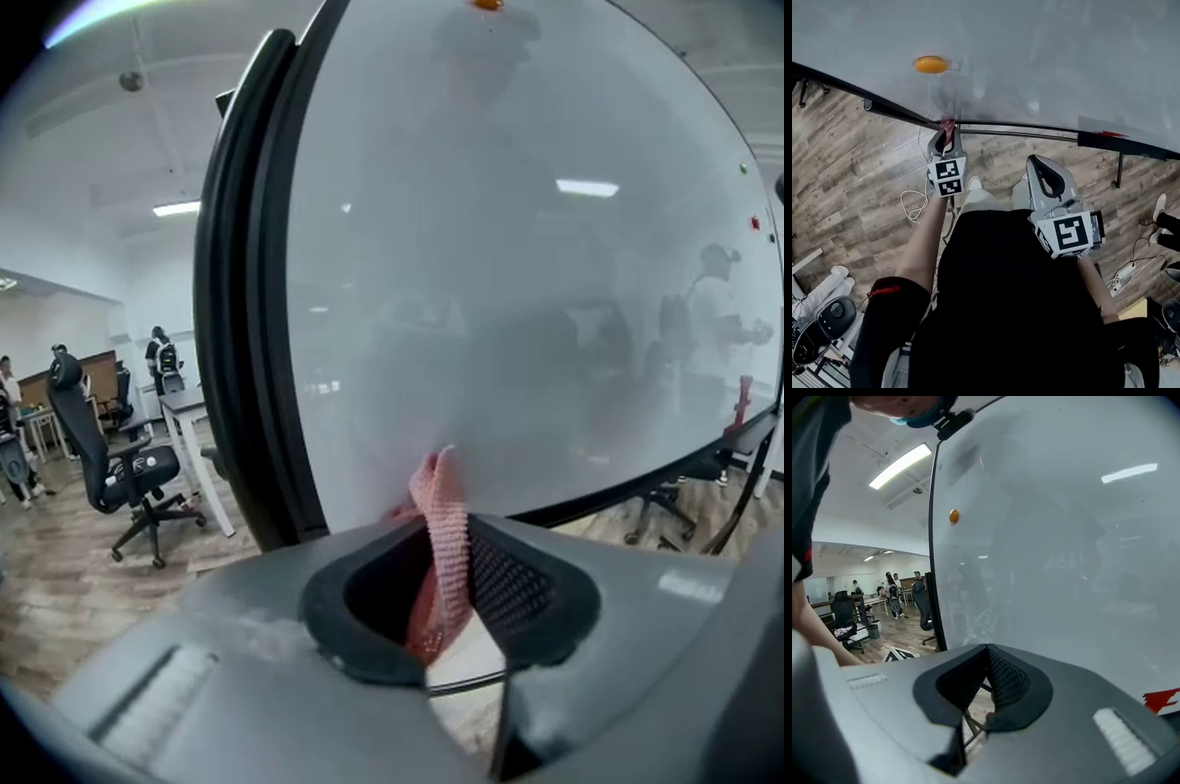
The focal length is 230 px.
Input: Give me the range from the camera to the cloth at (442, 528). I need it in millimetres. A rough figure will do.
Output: 93 millimetres
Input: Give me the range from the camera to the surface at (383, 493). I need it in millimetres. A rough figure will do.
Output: 134 millimetres
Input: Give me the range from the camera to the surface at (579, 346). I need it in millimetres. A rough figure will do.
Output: 118 millimetres
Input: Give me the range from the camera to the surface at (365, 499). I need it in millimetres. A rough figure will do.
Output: 135 millimetres
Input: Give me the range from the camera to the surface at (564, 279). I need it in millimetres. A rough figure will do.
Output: 114 millimetres
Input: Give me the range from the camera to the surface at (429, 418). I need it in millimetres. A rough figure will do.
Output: 129 millimetres
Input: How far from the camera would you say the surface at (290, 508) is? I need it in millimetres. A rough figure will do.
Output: 142 millimetres
